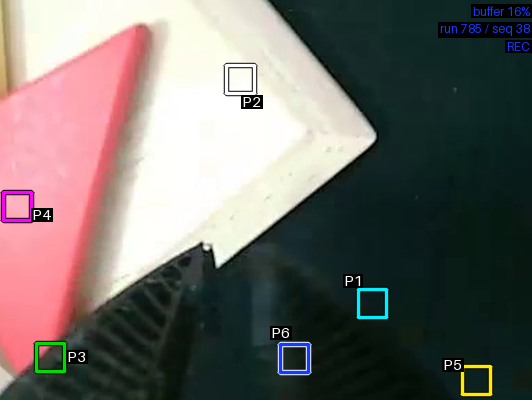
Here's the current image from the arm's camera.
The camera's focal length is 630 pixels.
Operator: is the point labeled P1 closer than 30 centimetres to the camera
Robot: yes
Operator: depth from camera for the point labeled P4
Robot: 14.9 centimetres
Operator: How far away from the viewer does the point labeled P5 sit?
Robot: 16.8 centimetres
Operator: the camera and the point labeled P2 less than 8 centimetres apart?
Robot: no
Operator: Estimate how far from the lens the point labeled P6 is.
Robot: 9.8 centimetres
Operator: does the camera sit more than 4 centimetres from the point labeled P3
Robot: yes
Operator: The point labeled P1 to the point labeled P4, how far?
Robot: 9.0 centimetres
